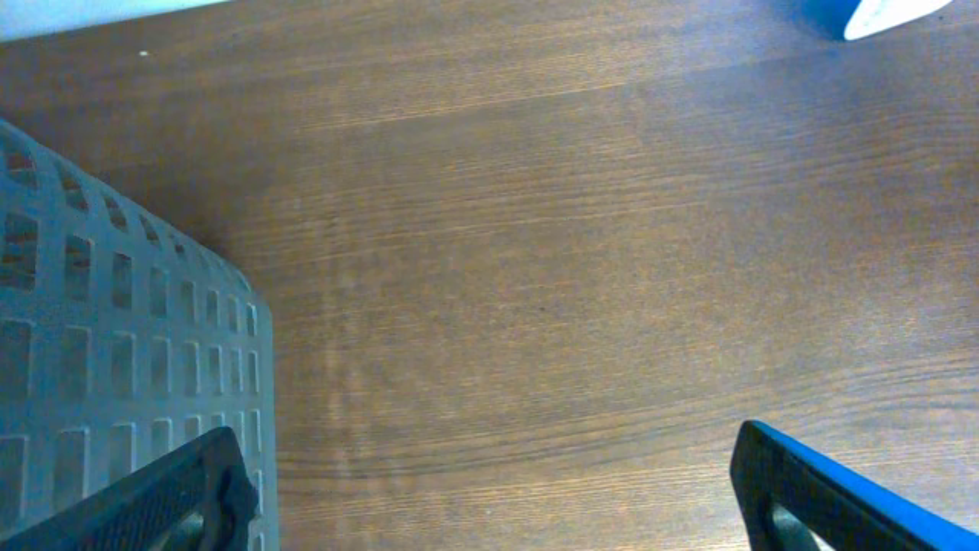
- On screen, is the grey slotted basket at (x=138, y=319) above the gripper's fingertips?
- yes
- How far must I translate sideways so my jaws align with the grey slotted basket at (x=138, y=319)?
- 6 inches to the left
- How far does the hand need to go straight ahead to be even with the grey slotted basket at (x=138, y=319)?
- 5 inches
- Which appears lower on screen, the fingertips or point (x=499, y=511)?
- point (x=499, y=511)
